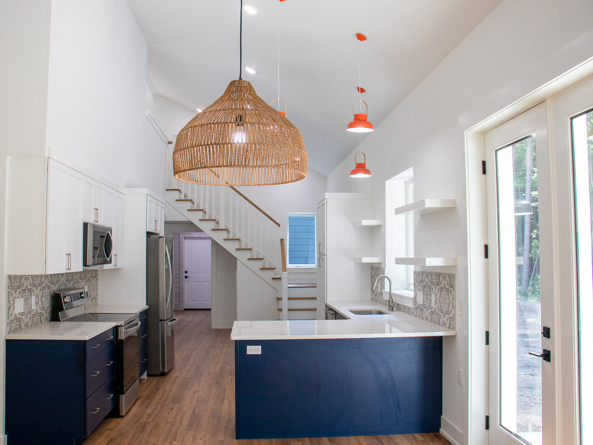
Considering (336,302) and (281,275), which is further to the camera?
(281,275)

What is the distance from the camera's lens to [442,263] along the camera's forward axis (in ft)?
10.8

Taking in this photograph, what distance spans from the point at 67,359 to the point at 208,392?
1794 mm

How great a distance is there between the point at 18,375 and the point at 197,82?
5218 mm

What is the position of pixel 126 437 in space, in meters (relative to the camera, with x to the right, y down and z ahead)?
(-1.35, 1.71, 3.38)

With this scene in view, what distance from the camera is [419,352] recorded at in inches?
138

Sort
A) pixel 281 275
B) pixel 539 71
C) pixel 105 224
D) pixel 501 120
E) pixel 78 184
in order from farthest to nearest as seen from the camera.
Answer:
pixel 281 275 > pixel 105 224 > pixel 78 184 > pixel 501 120 > pixel 539 71

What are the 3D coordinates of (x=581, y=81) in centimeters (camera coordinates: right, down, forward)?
(142, -70, 218)

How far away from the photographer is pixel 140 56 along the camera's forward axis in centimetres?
568

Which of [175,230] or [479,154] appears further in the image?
[175,230]

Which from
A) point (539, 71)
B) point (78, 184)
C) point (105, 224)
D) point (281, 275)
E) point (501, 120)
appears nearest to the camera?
point (539, 71)

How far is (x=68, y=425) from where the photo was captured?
3.09m

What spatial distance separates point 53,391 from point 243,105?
2.49 metres

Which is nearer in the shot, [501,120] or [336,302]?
[501,120]

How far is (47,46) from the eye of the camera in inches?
127

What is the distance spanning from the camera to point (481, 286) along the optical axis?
10.2 feet

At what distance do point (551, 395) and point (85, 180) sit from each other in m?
3.76

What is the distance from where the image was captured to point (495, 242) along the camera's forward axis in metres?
3.00

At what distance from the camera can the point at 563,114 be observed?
2314 millimetres

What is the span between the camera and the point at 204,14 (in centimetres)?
468

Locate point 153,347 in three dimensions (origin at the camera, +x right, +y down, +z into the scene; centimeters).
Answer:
(-170, 148, 506)

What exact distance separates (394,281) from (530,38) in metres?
3.11

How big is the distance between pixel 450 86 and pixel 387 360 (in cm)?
222
